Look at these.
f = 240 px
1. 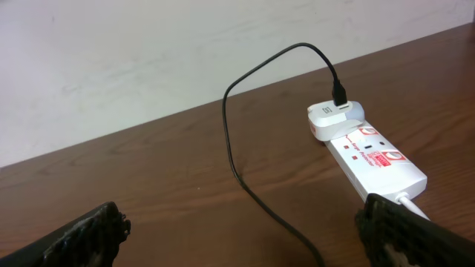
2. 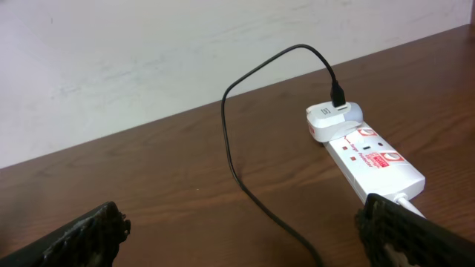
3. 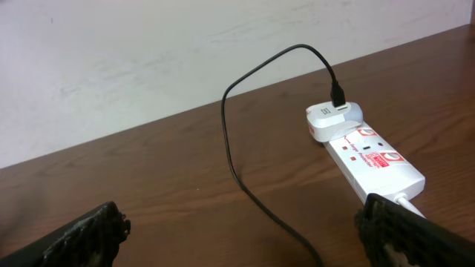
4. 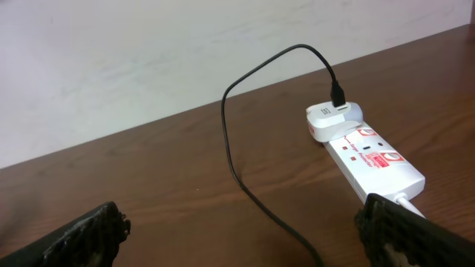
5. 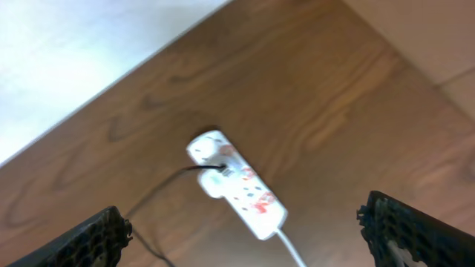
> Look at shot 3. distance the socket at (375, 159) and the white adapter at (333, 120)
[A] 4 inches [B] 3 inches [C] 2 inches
B
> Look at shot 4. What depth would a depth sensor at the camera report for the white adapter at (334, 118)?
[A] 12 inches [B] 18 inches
A
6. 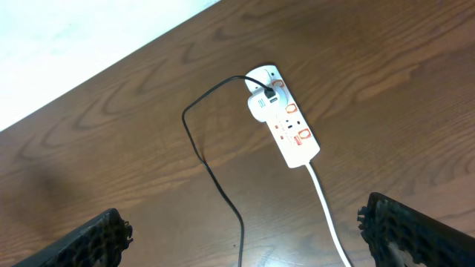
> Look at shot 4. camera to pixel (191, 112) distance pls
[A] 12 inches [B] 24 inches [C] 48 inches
B
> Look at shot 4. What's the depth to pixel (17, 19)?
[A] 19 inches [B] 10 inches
A
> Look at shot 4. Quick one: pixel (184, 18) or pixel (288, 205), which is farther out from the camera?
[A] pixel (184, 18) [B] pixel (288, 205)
A
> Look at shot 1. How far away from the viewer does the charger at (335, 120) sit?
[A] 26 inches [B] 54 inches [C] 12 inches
C
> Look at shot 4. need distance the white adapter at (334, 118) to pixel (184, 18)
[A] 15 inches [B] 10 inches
A
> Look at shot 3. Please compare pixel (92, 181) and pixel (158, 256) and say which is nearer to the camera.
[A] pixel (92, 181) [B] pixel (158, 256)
B
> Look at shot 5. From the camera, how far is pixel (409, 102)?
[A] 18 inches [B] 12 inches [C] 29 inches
A
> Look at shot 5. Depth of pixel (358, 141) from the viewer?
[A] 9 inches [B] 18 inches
B
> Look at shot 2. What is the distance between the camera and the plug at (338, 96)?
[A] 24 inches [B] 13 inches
B
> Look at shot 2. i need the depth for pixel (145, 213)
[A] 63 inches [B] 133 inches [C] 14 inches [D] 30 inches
C
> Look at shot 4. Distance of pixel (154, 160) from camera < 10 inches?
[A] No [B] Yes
A
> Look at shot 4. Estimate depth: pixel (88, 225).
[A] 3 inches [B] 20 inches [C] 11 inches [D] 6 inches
A
